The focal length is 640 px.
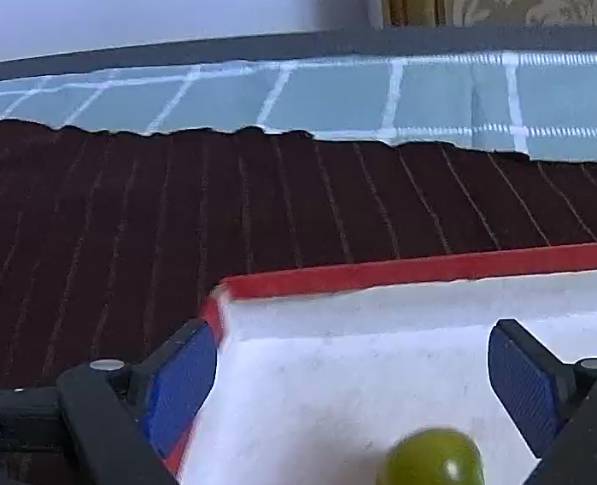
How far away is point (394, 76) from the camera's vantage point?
0.484m

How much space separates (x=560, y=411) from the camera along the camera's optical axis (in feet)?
0.323

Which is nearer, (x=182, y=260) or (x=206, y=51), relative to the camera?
(x=182, y=260)

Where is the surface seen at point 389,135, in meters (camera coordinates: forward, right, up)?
(0.419, 0.060, 0.071)

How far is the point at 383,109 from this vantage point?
448mm

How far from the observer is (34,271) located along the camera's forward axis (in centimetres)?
34.3

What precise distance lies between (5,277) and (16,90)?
32.8 cm

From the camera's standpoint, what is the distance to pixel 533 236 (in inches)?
12.13

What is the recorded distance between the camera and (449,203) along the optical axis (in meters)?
0.340

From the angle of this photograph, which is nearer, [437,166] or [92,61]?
[437,166]

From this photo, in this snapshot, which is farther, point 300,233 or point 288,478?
point 300,233

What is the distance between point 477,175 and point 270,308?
159 millimetres

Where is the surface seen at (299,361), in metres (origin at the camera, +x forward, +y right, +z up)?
(0.264, 0.000, -0.050)

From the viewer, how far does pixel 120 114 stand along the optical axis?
50.4cm

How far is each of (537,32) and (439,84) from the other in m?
0.138

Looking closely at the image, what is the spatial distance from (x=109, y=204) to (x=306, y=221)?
0.420 ft

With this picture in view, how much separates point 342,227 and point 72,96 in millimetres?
344

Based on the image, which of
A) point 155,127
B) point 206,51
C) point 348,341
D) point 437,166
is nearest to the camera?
point 348,341

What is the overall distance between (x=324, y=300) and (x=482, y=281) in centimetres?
6.5

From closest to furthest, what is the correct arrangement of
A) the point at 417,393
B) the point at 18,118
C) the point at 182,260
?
the point at 417,393
the point at 182,260
the point at 18,118

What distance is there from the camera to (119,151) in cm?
44.4

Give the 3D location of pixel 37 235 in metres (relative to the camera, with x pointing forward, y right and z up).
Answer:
(0.371, -0.161, 0.002)

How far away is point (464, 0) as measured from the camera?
77.2 centimetres
